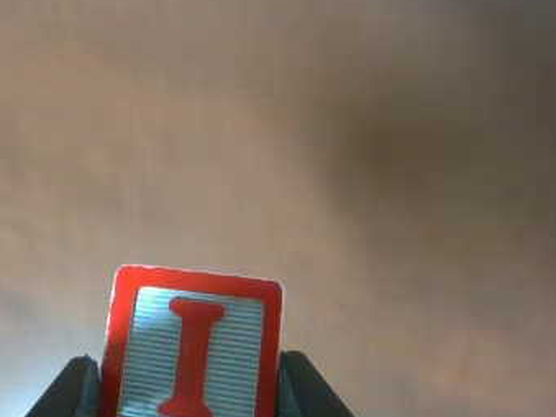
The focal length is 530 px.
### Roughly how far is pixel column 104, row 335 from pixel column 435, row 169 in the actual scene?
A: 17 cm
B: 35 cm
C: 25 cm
A: 17 cm

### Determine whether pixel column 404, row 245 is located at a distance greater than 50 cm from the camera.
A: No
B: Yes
A: No

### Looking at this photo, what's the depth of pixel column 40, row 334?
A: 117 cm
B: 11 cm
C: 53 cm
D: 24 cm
D: 24 cm

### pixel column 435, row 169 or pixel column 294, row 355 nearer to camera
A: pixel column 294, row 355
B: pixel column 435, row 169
A: pixel column 294, row 355

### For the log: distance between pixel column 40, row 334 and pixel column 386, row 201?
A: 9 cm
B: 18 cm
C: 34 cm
B: 18 cm

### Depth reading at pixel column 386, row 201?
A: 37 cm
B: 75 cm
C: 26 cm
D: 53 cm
C: 26 cm

